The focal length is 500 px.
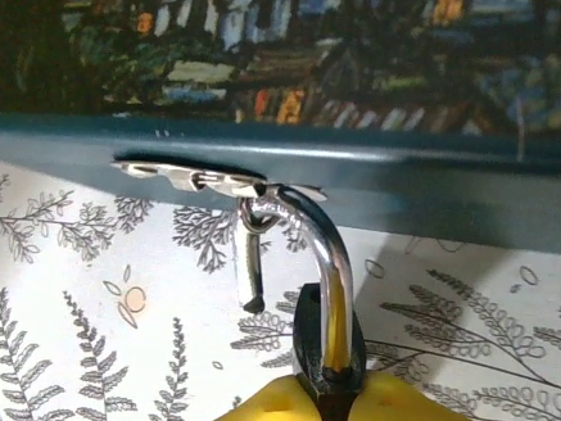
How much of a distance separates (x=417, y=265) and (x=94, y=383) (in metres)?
0.100

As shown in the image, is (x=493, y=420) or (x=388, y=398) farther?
(x=493, y=420)

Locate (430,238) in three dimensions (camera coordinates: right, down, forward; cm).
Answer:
(3.5, 0.6, 11.4)

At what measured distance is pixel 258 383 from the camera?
127mm

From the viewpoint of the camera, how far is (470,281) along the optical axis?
0.109 m

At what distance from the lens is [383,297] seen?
11.7cm

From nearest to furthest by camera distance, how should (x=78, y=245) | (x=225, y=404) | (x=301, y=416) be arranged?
(x=301, y=416) → (x=225, y=404) → (x=78, y=245)

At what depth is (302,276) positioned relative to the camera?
127 mm

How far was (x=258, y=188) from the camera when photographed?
8.1 cm

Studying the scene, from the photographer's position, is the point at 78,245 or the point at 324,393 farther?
the point at 78,245

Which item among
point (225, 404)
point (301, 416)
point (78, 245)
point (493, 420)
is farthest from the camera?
point (78, 245)

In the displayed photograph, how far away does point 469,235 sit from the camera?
3.95 inches

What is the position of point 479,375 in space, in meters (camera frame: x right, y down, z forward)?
(0.043, 0.036, 0.104)

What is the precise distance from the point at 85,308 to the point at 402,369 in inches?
3.86

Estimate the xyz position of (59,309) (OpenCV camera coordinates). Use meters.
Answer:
(-0.068, 0.031, 0.162)

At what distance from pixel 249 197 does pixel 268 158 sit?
1.6 cm

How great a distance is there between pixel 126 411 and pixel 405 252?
90mm

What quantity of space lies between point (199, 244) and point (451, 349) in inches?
2.87

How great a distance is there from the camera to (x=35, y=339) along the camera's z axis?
16.3 centimetres

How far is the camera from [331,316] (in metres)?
0.083

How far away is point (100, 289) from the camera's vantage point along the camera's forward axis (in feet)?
0.511

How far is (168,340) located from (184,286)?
15mm

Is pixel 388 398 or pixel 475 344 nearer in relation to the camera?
pixel 388 398
